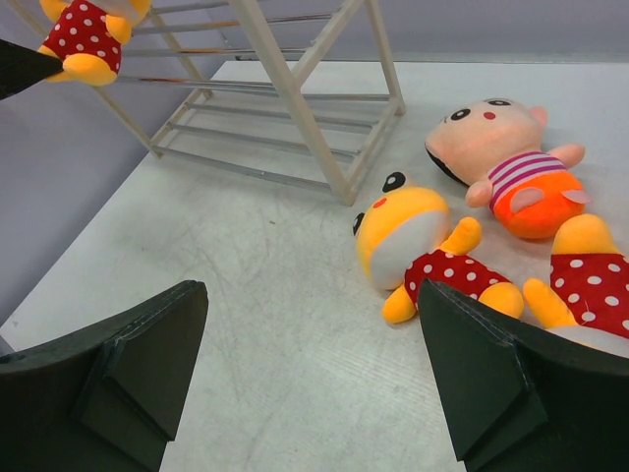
How far into the scene is the spot at (369, 57), counting from the camera?
696 millimetres
How far into the scene is the spot at (586, 189), counting from the camera?
408 millimetres
How far into the scene is the spot at (70, 456), counting from the camera?
71 millimetres
